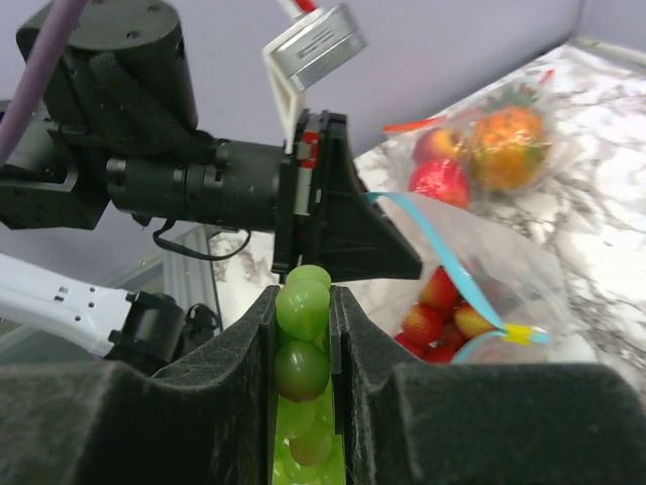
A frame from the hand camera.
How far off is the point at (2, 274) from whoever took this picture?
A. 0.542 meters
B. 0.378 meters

B

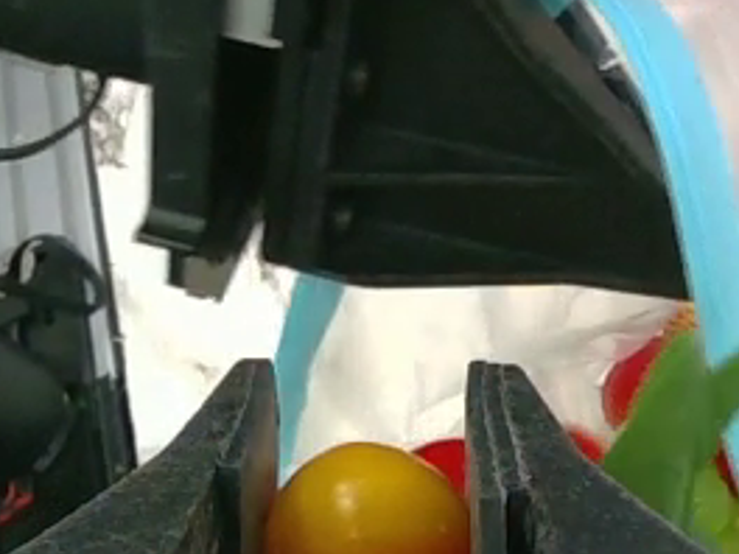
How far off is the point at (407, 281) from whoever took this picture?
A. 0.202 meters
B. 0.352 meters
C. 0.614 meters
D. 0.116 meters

A

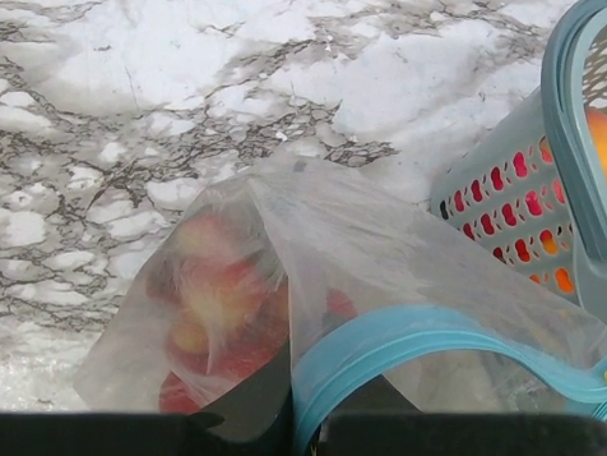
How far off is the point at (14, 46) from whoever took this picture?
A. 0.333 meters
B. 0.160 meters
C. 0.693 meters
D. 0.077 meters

A

